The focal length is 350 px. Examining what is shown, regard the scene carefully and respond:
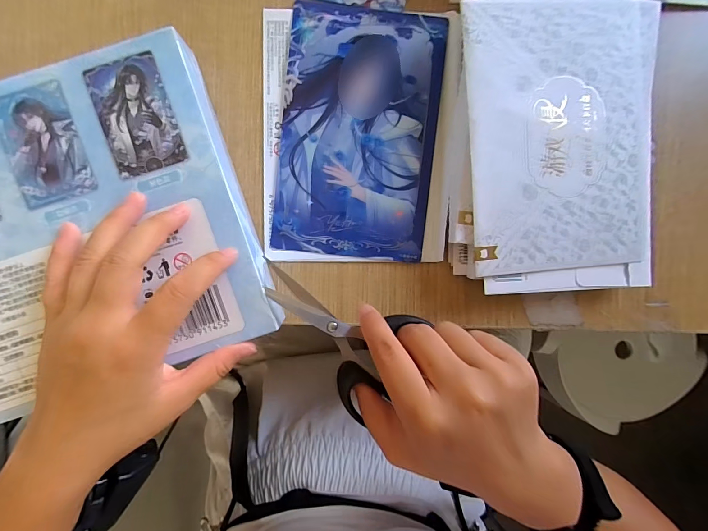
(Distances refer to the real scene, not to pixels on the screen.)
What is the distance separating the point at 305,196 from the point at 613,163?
211 mm

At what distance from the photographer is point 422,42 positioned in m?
0.245

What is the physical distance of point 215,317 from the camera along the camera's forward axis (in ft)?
0.685

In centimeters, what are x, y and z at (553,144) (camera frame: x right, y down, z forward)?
(13.2, -8.1, 23.5)

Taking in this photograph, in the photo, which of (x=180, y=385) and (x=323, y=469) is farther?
(x=323, y=469)

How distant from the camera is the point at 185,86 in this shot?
0.657ft

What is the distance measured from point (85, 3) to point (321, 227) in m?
0.225

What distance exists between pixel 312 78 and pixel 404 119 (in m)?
0.071

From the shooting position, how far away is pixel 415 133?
248 millimetres

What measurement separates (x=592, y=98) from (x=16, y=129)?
35.9 cm

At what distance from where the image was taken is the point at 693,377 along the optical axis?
0.620 metres

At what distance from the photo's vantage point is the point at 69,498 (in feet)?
0.572

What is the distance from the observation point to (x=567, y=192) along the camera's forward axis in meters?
0.238

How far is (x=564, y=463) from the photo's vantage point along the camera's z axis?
213mm

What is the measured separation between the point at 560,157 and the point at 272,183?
19.7 centimetres

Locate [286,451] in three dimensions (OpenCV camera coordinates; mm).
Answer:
(-71, 193, 360)

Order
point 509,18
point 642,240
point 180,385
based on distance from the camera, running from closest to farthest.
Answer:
point 180,385, point 509,18, point 642,240

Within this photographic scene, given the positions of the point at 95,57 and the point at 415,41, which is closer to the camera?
the point at 95,57

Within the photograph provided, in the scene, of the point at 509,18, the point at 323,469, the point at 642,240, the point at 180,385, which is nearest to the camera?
the point at 180,385

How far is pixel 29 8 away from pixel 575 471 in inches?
18.46

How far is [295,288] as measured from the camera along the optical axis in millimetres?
214

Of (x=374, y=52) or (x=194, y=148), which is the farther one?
(x=374, y=52)

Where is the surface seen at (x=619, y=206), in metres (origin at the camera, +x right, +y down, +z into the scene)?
(0.182, -0.041, 0.245)
